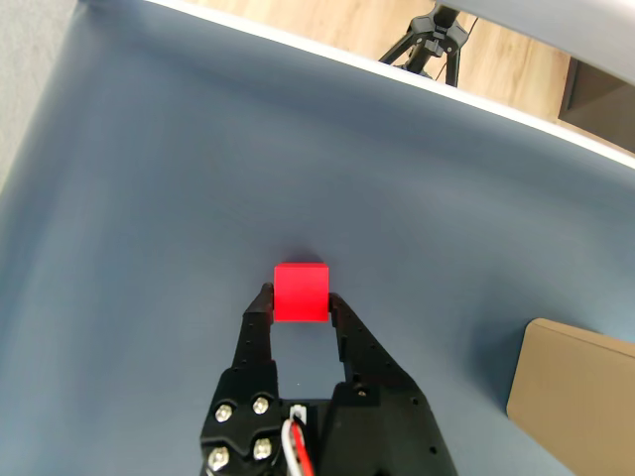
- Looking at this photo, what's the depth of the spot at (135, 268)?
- Roughly 16.1 cm.
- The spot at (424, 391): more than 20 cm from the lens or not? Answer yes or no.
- No.
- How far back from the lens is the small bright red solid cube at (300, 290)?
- Roughly 14.0 cm.
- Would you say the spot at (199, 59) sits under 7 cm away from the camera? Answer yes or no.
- No.
